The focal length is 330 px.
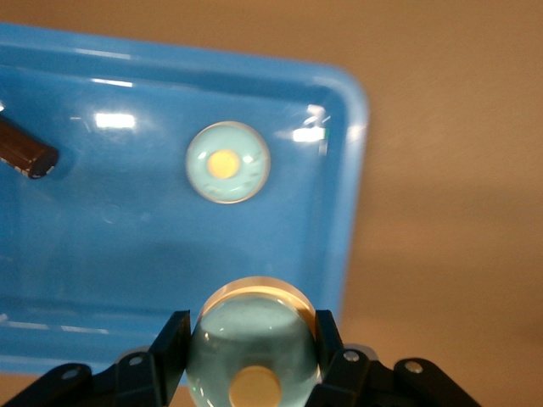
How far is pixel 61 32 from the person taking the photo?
226mm

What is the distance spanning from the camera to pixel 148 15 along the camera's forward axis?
256 mm

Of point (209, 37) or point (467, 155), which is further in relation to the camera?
point (467, 155)

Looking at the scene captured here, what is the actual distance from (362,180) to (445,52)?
124 millimetres

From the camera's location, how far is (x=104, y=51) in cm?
22.9

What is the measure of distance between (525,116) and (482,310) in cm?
17.8

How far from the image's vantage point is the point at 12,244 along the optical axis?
275mm

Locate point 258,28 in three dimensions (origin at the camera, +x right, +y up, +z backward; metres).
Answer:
(-0.012, 0.141, -0.260)

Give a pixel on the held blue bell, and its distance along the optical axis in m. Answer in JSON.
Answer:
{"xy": [254, 359], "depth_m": 0.129}

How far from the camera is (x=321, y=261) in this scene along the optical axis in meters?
0.270

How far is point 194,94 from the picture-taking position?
0.262 m

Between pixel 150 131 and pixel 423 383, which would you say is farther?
pixel 150 131

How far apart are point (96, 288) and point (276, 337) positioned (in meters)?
0.218

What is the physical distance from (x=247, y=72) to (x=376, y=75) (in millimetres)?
109

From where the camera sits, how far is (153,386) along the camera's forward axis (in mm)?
94

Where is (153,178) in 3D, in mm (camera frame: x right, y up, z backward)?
(-99, 22, -271)

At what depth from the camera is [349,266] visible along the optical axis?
0.292m

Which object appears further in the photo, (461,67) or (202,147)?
(461,67)
